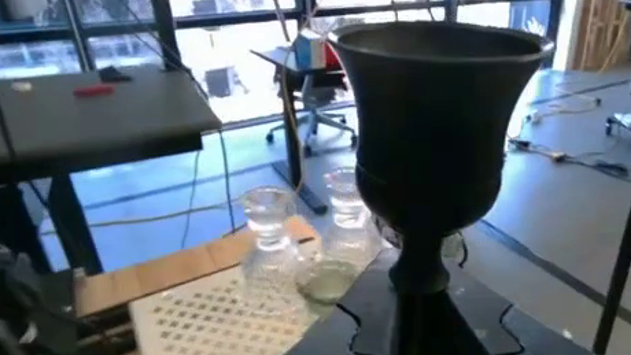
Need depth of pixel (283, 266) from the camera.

Roughly 377 mm.

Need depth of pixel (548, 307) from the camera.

Roughly 1639 mm.

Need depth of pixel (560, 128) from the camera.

Roughly 3275 mm.

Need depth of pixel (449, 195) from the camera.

Roughly 73 mm.

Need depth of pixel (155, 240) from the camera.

Roughly 2392 mm.

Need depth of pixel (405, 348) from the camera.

Roughly 86 mm.

